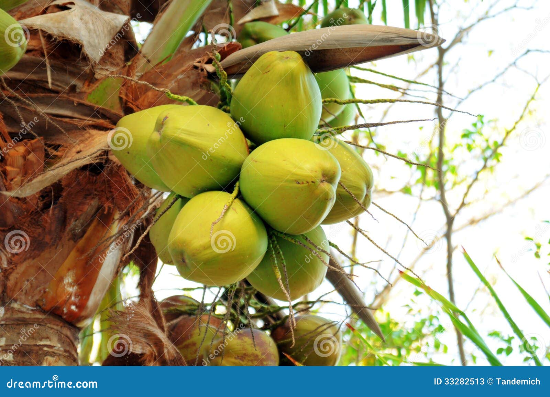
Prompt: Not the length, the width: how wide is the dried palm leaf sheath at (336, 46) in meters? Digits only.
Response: 0.09

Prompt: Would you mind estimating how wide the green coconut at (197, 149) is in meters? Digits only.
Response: 0.18

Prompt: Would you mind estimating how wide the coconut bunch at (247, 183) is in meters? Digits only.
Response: 0.52

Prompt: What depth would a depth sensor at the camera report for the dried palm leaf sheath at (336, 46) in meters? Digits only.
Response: 1.59

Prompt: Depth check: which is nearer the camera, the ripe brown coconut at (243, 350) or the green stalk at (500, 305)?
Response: green stalk

